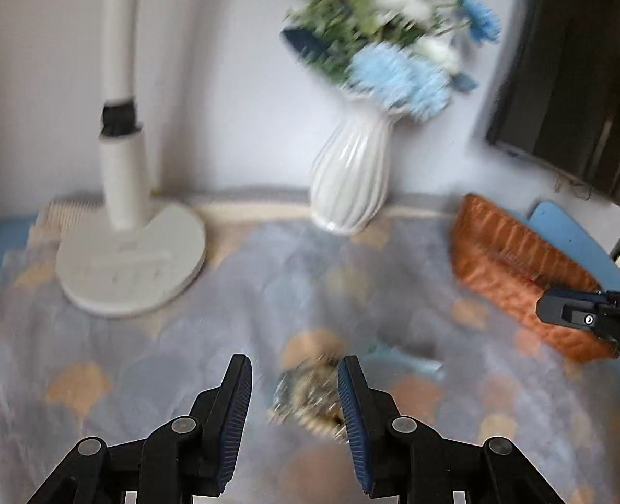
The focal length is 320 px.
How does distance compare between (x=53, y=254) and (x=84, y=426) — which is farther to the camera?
(x=53, y=254)

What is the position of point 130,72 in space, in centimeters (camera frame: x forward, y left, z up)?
(20.8, 14.6, 15.4)

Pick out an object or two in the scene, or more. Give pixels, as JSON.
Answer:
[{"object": "dark monitor", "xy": [581, 95]}]

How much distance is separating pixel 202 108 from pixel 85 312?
0.818 feet

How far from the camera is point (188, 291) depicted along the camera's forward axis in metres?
0.272

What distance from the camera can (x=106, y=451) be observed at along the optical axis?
5.7 cm

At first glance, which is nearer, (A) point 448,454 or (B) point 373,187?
(A) point 448,454

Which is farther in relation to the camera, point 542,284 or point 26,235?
point 542,284

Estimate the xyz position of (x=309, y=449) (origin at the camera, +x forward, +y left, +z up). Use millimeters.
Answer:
(189, -1, -134)

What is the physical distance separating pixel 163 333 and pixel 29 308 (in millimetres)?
143

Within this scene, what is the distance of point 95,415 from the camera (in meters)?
0.166

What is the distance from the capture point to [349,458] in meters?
0.189

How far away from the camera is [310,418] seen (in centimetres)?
20.1

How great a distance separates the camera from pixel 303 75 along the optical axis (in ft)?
1.104

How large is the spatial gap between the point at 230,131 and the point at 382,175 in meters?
0.185

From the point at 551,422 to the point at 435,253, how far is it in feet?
0.847

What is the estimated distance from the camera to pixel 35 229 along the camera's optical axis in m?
0.263

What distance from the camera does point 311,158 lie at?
414 millimetres
